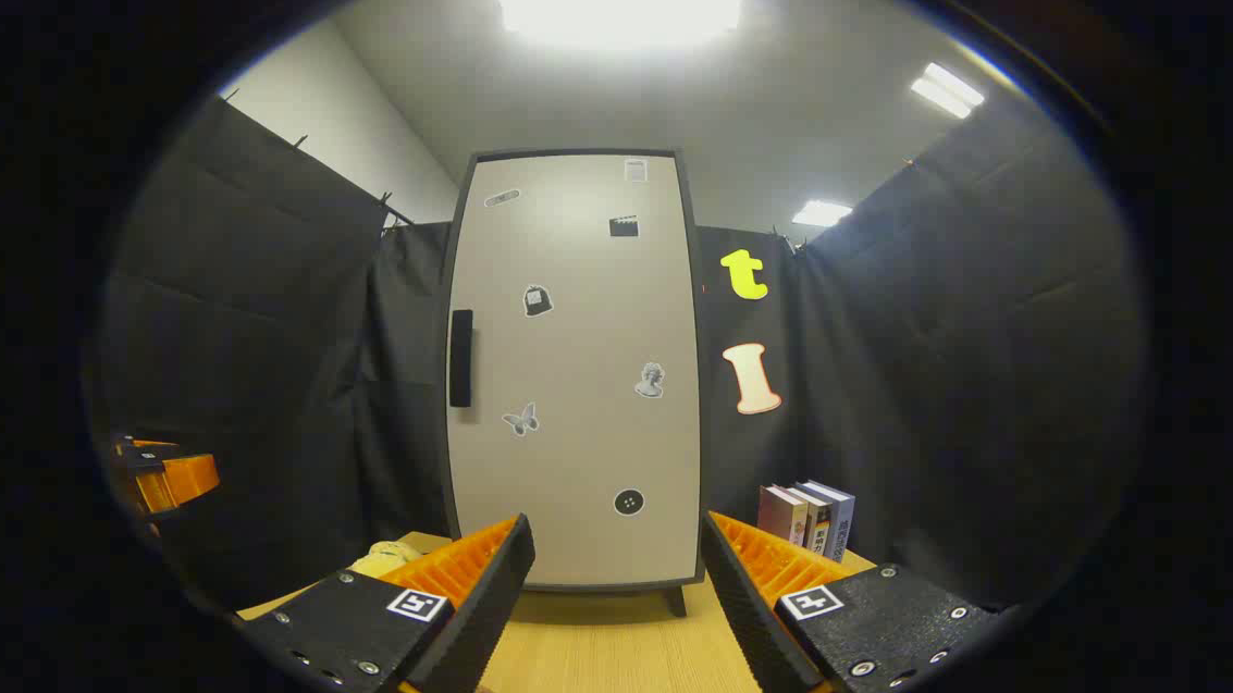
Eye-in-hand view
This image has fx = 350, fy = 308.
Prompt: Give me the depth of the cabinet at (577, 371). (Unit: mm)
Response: 469

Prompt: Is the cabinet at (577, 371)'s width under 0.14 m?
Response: No.

